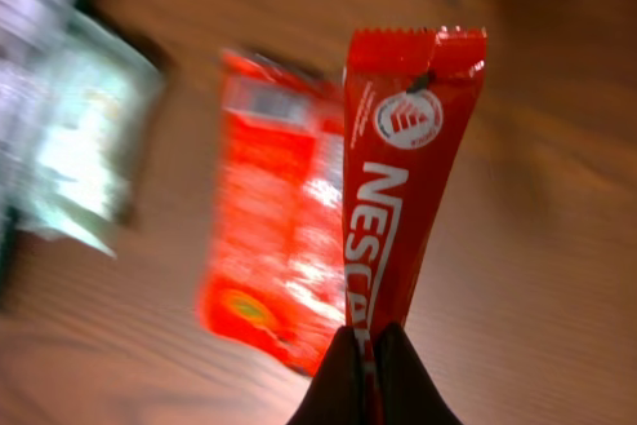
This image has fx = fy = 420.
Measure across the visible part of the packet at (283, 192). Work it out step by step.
Real size ~ 16.6 cm
Edge pixels: (268, 353), (295, 66)
Size in the image = sqrt((295 - 268)**2 + (353 - 66)**2) = 288 px
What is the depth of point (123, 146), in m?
0.23
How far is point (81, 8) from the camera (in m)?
0.25
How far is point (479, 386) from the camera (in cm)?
23.9
